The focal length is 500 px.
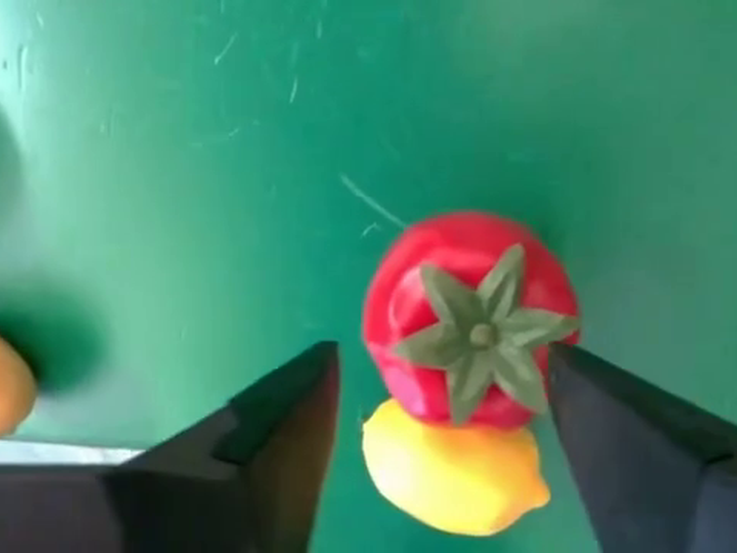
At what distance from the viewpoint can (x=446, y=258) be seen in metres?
0.13

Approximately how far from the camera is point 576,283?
17.2 centimetres

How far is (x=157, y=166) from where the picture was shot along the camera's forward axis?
20.6 cm

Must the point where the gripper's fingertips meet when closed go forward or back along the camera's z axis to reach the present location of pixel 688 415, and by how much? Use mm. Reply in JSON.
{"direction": "back", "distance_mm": 41}

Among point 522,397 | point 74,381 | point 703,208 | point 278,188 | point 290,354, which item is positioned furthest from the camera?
point 74,381

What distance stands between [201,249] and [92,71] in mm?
80

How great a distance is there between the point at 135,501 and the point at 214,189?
0.18 m

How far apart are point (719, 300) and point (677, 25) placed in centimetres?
8.9

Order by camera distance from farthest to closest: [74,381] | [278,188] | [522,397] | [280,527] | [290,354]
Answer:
[74,381] > [290,354] > [278,188] > [522,397] > [280,527]

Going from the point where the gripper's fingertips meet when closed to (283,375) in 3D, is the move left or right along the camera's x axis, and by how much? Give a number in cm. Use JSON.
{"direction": "left", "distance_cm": 3.3}

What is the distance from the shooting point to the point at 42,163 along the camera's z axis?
0.724 feet

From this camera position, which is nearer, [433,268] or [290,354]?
[433,268]

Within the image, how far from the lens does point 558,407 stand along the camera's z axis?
9.6 centimetres

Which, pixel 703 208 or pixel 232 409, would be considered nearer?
pixel 232 409

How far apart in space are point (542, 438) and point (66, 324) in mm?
222

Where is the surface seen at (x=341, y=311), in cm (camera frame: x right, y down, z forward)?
(-1.0, 1.4, 20.1)

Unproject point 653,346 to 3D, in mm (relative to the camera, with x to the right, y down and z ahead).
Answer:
(102, 25, 170)

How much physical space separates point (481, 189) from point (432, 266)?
0.06m

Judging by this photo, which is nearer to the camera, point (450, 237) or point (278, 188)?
point (450, 237)

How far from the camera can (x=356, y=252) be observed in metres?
0.19

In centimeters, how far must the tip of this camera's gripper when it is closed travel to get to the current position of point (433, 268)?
2.8

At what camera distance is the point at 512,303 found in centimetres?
12.0

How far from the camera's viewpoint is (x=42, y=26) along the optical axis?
20.1 centimetres

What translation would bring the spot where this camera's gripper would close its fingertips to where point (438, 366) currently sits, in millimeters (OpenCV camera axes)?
(-1, 2, 15)

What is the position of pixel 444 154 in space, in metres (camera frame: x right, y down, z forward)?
(0.027, -0.042, 0.172)

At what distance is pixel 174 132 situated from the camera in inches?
7.83

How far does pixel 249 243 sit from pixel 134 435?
0.13 metres
